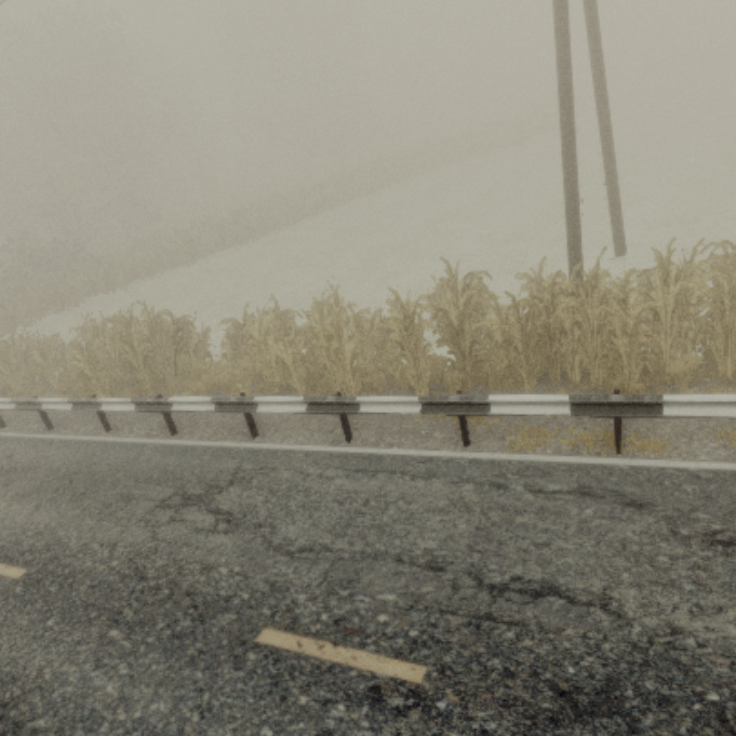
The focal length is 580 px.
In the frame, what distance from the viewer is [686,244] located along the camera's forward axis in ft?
55.8

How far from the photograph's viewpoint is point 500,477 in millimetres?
7434

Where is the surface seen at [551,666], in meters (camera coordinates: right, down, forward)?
(1.50, 2.47, 4.72)

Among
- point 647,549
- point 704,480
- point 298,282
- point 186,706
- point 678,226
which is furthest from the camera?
point 298,282

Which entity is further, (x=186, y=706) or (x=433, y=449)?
(x=433, y=449)

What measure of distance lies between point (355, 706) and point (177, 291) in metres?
26.8

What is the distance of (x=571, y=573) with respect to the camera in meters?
5.63

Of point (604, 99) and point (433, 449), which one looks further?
point (604, 99)

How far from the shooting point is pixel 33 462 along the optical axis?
36.3 ft

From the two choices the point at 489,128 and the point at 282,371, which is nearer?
the point at 282,371

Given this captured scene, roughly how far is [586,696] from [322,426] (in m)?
6.52

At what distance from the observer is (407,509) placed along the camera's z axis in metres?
7.13

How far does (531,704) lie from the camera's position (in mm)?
4436

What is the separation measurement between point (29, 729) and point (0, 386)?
14.3 metres

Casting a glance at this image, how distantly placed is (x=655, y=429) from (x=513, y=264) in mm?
12037

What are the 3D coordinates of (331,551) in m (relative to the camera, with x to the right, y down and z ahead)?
(-0.44, 2.17, 6.63)

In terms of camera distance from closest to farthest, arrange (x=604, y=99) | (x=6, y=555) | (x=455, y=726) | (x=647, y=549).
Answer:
(x=455, y=726)
(x=647, y=549)
(x=6, y=555)
(x=604, y=99)

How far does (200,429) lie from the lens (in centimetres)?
1124

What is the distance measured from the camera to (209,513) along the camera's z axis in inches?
313

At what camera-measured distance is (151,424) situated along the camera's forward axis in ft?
39.7
